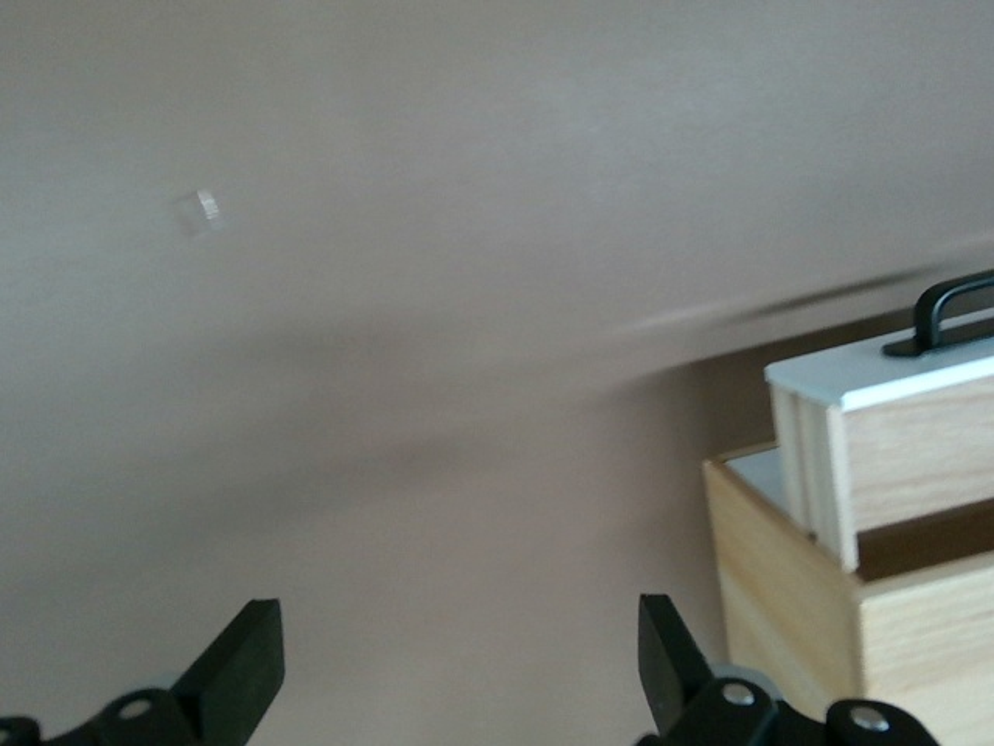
**Question:** Operator check: the box seen at (x=895, y=628) left or right of TCP?
**Answer:** right

**Question:** Is the box seen at (x=895, y=628) beyond where the jaws end up after a 6 centimetres advance along their pointing direction? Answer yes or no.
**Answer:** yes

**Question:** Vertically, in the gripper's view, how far is the box seen at (x=895, y=628) from the jaws' center line in cm? No need to be exact. Don't use digits.
**Answer:** down nine centimetres

